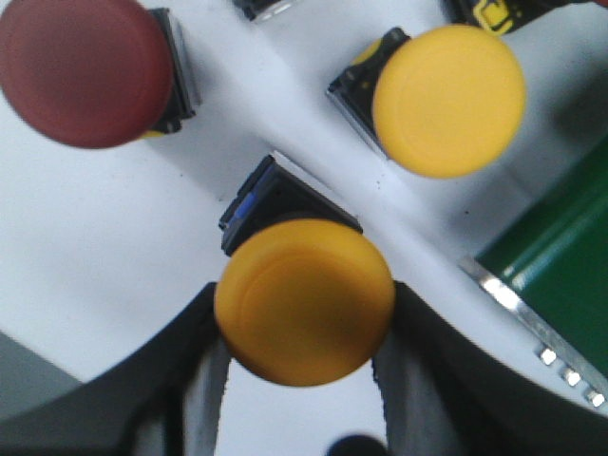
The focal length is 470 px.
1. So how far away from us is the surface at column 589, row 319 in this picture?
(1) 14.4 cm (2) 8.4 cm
(1)
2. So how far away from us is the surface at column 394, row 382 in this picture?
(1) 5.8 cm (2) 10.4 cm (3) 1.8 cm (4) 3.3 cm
(2)
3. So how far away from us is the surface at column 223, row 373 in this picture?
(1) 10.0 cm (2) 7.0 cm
(1)
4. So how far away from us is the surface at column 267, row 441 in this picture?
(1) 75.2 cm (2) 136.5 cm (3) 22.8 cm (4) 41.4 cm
(3)
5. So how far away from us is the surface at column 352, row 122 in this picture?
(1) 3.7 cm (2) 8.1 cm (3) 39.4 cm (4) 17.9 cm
(4)
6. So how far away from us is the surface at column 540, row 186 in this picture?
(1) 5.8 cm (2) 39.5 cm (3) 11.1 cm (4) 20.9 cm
(4)
